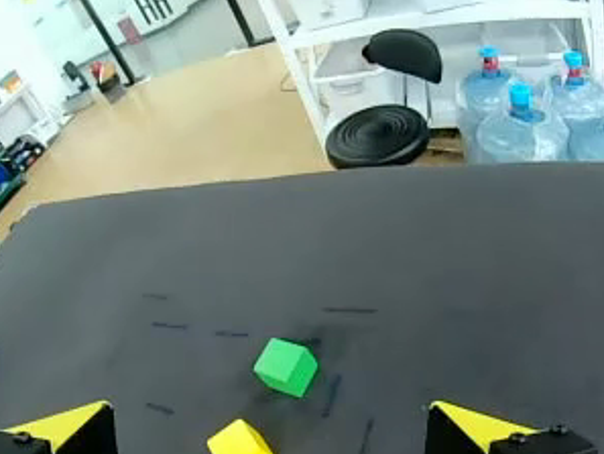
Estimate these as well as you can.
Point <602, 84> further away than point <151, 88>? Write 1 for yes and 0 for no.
0
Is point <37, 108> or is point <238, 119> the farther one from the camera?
That's point <37, 108>.
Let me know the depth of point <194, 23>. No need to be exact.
3.4 m from the camera.
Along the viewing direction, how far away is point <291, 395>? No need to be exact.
The depth is 0.3 m.
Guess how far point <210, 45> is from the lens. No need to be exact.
It's roughly 3.5 m from the lens.
